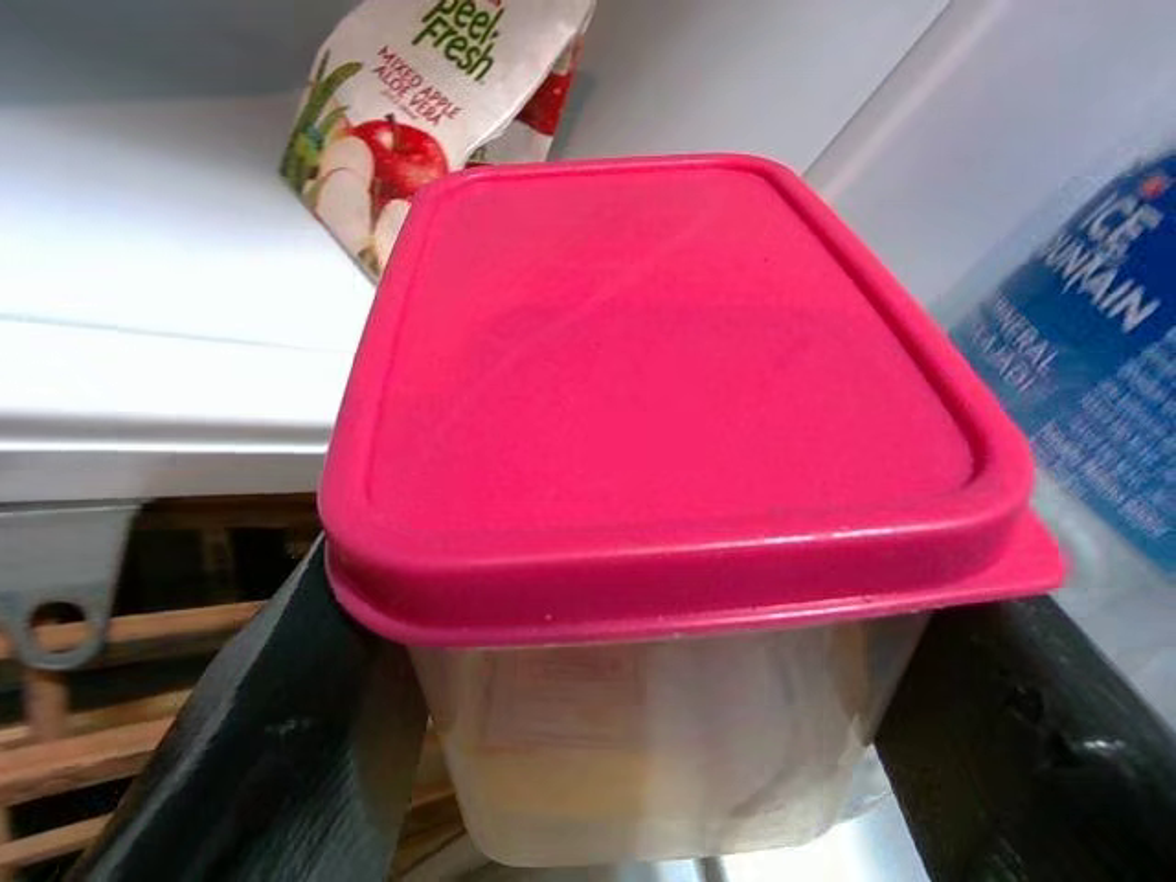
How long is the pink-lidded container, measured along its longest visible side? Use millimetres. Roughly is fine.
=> approximately 101 millimeters
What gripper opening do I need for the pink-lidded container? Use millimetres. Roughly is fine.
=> approximately 60 millimeters
